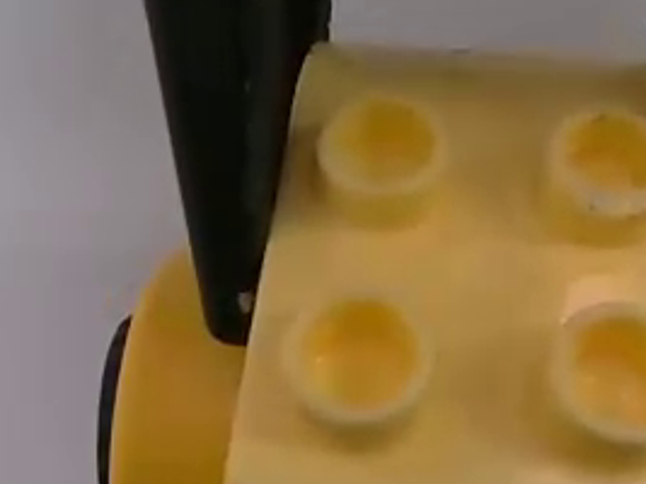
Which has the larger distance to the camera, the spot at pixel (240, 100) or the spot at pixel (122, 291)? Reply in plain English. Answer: That's the spot at pixel (122, 291).
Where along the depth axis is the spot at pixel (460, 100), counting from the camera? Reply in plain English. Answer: It's roughly 75 millimetres from the lens.
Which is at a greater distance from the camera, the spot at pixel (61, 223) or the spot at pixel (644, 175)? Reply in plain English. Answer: My answer is the spot at pixel (61, 223).
